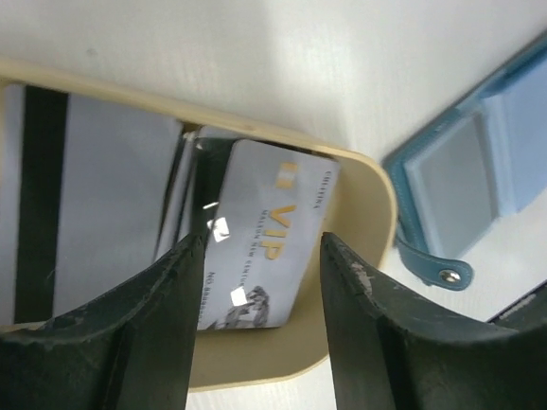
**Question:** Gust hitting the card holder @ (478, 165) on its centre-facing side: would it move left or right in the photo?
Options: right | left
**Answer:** right

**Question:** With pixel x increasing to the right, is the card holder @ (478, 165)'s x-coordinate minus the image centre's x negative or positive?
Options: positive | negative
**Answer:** positive

